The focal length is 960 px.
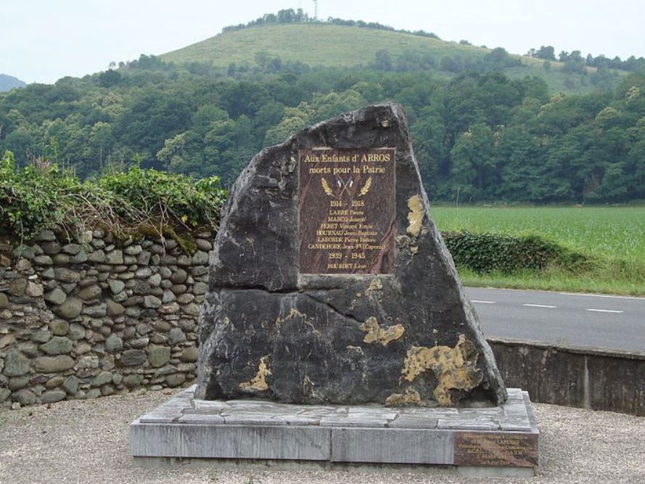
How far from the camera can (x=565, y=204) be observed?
212 ft

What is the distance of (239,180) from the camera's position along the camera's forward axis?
28.0 ft

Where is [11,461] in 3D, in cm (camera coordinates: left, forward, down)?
(247, 761, 175)

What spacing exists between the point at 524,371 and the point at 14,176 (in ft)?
18.6

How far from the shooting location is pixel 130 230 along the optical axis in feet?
34.3

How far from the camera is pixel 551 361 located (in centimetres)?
983

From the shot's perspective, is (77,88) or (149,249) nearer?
(149,249)

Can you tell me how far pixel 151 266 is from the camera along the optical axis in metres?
10.7

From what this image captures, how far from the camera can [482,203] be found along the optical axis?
205 ft

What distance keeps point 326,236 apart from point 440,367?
148 cm

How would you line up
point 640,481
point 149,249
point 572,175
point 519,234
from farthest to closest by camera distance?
point 572,175
point 519,234
point 149,249
point 640,481

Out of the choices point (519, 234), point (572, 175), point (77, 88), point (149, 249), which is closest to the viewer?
point (149, 249)

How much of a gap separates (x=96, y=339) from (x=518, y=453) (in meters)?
5.02

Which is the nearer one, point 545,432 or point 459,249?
point 545,432

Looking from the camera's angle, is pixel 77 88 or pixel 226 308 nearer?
pixel 226 308

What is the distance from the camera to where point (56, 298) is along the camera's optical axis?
9803 mm

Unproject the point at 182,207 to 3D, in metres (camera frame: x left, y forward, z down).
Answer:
(1.63, 11.11, -0.40)

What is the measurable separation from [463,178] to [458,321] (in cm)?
5376

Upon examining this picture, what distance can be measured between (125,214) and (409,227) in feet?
12.9

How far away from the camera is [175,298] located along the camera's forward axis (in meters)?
10.9

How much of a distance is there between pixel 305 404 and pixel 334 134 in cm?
232

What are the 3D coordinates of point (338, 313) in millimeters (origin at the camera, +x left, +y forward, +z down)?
(-136, 8142, 611)

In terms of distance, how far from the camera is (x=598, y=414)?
30.4ft
